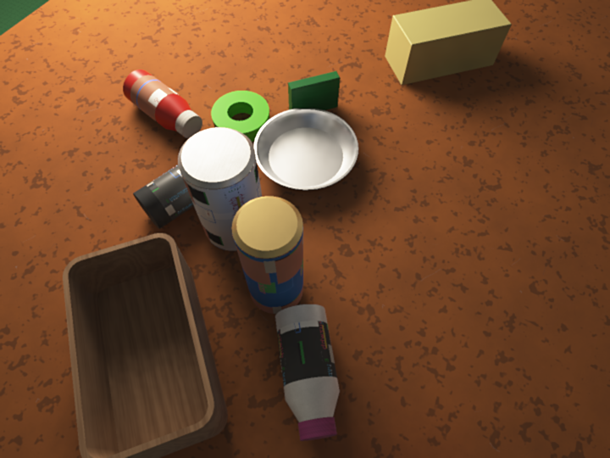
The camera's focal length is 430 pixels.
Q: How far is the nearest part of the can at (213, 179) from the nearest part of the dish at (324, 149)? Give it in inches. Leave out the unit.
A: 1.1
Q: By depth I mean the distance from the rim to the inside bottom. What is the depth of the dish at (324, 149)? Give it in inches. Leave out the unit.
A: 0.7
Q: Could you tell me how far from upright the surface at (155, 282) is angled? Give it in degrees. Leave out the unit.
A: 90
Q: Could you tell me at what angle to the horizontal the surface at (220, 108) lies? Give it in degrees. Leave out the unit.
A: 0
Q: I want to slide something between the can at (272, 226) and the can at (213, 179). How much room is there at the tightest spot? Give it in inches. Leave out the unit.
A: 1.1
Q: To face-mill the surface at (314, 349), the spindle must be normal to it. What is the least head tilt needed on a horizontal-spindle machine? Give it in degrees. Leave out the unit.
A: 73
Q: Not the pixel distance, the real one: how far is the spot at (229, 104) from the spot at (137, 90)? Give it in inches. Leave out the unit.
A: 4.3
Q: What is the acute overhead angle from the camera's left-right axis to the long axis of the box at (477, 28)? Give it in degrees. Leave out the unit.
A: 17
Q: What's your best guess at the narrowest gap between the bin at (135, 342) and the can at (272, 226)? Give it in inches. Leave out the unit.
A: 2.0
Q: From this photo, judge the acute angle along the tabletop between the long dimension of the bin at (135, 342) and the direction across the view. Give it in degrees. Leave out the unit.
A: 70
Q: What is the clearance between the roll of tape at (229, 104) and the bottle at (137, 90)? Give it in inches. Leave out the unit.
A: 0.5
